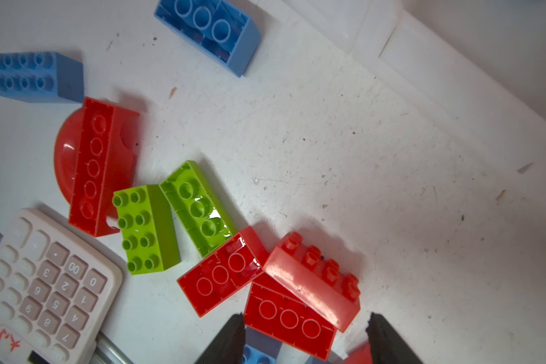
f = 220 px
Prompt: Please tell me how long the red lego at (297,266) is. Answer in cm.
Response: About 6 cm.

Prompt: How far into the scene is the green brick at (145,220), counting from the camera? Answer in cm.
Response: The green brick at (145,220) sits about 17 cm away.

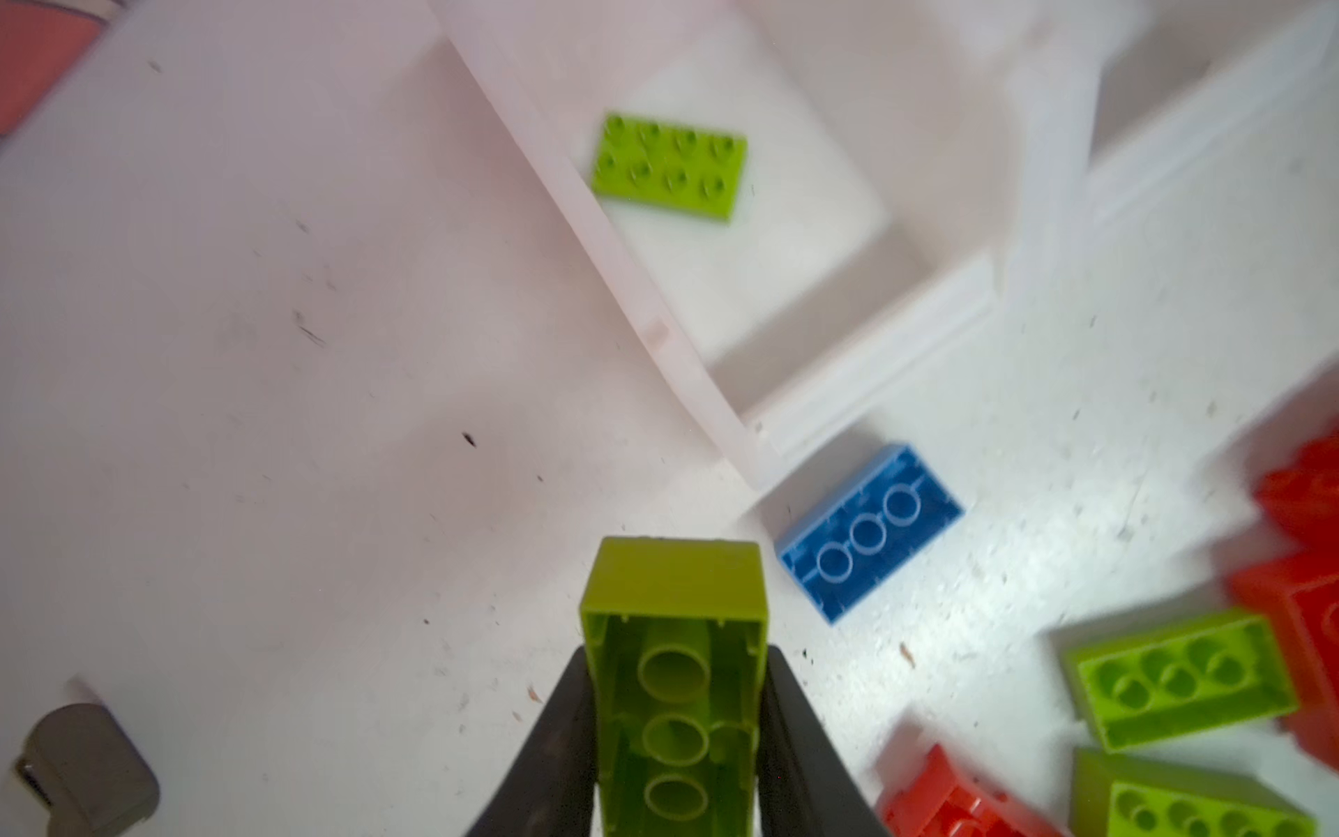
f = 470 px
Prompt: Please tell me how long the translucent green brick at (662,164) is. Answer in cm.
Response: About 6 cm.

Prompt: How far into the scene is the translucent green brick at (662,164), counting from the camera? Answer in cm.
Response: The translucent green brick at (662,164) sits about 20 cm away.

